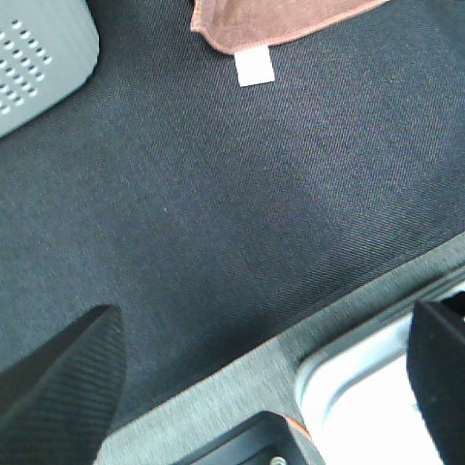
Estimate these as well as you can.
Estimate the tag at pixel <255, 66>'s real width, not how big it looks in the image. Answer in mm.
27 millimetres
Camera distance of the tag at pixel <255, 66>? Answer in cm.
35.9 centimetres
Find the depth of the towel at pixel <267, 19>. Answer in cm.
36.3 centimetres
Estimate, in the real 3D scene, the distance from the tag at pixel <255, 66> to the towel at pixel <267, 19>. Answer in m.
0.038 metres
